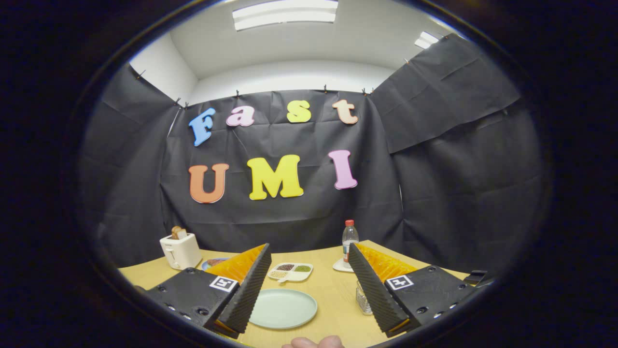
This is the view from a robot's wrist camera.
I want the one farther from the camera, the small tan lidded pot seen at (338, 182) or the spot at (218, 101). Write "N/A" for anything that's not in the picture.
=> N/A
